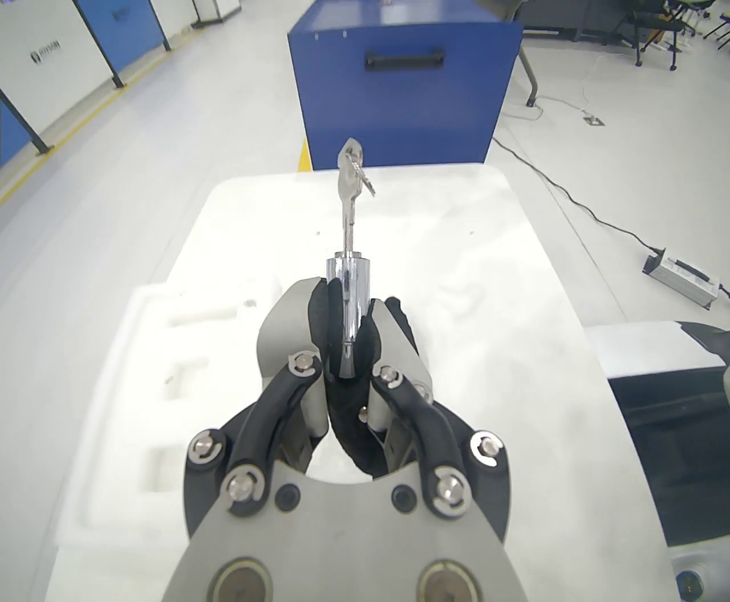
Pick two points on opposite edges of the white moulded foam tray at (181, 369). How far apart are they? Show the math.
Actual size: about 28.3 cm
Edge pixels: (129, 548), (208, 291)
Apparent size = sqrt((208 - 129)^2 + (548 - 291)^2) = 269 px
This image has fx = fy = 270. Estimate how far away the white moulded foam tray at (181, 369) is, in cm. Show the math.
Distance from the camera = focal length * actual size / apparent size = 270 * 28.3 / 269 = 28.4 cm
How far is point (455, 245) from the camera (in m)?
0.43
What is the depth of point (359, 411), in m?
0.11
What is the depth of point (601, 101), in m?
1.94
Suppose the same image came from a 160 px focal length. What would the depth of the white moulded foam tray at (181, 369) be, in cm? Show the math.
Distance from the camera = focal length * actual size / apparent size = 160 * 28.3 / 269 = 16.8 cm
